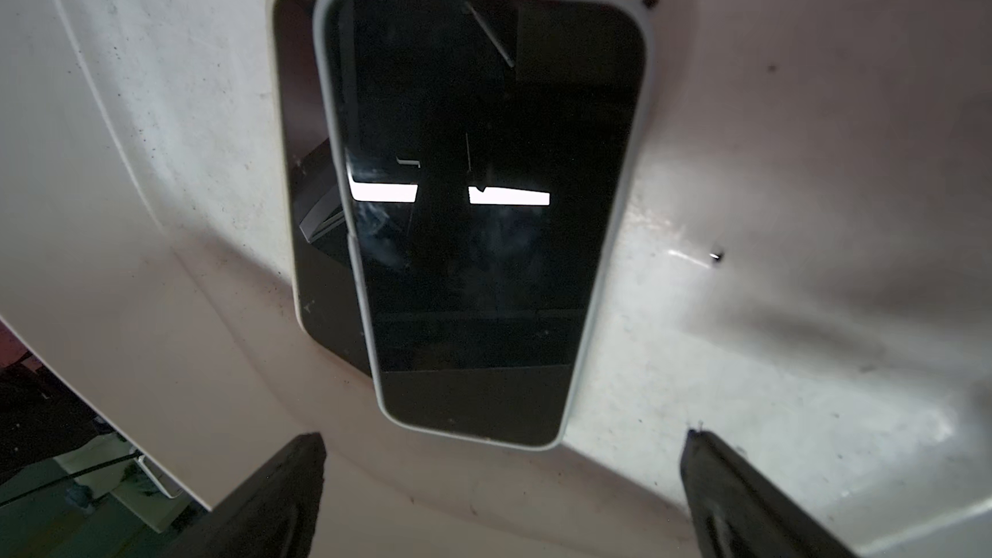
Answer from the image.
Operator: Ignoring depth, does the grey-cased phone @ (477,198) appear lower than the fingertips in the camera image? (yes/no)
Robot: No.
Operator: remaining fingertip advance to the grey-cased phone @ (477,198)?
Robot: Looks like 0.034 meters.
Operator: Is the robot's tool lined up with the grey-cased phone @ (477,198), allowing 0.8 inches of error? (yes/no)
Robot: no
